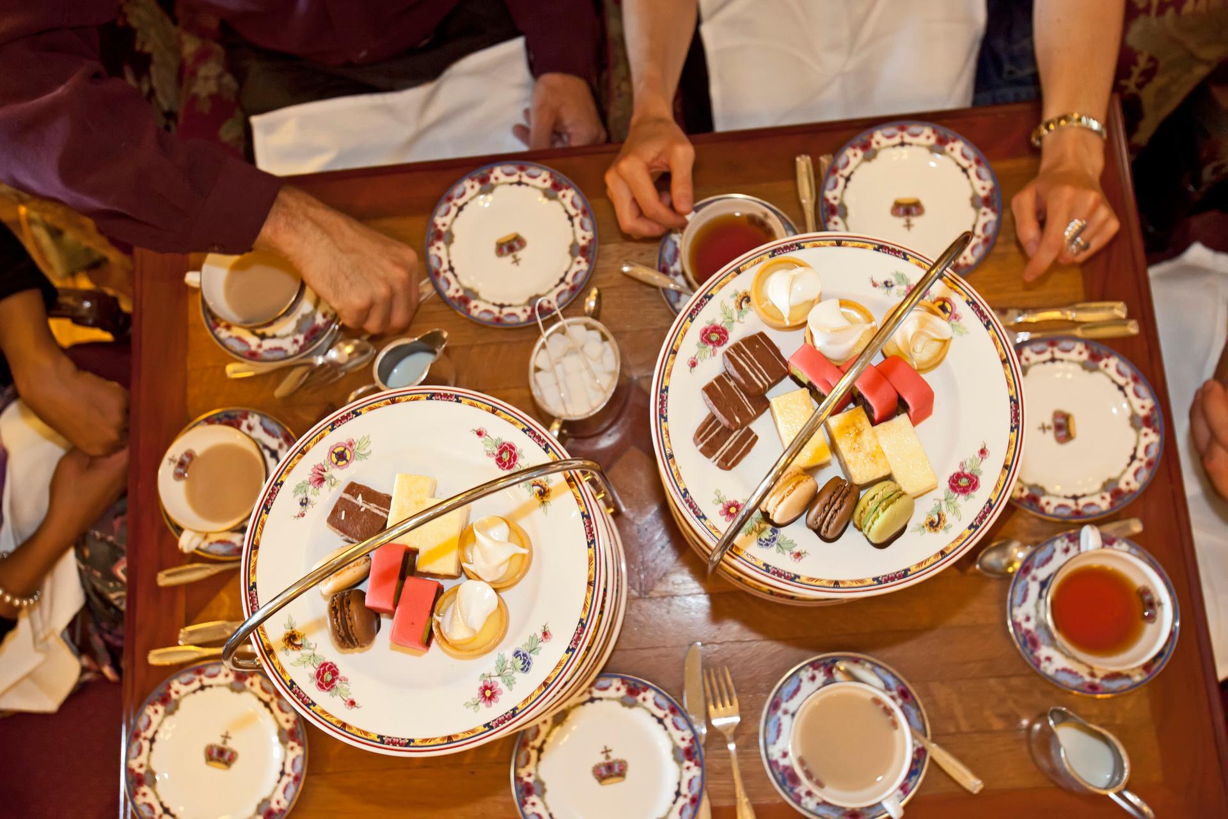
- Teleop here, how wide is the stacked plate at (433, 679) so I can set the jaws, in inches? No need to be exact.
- Something like 10 inches.
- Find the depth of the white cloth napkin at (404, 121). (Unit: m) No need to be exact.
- I'd estimate 1.09 meters.
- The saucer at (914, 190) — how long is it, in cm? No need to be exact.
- Around 16 centimeters, longest side.
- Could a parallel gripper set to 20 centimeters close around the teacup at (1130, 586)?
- yes
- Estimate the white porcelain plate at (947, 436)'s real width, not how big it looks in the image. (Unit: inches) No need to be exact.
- Best guess: 10 inches.
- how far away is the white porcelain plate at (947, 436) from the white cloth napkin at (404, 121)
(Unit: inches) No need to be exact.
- I get 28 inches.
